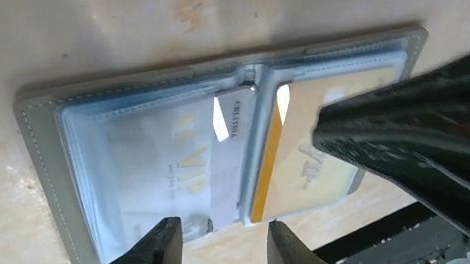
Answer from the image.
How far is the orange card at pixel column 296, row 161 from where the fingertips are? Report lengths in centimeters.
About 5.9 cm.

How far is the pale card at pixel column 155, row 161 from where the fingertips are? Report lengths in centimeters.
About 3.7 cm.

